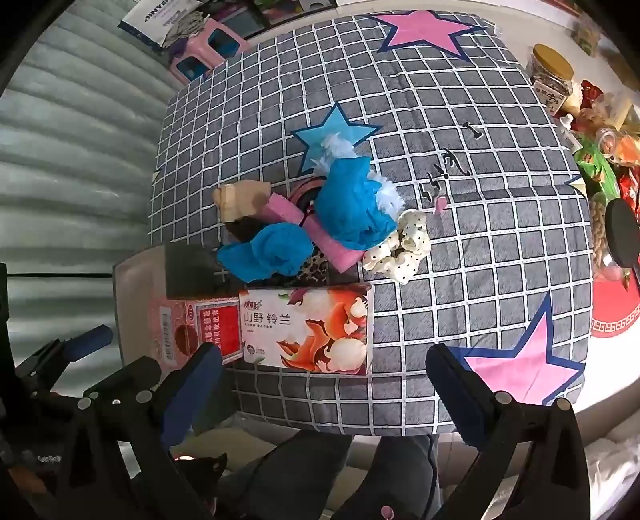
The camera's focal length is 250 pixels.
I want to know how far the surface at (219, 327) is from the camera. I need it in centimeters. 24.9 centimeters
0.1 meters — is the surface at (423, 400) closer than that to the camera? no
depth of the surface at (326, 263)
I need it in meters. 0.270 meters
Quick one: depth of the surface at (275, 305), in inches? 10.4 inches
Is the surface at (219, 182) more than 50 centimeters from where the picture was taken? no
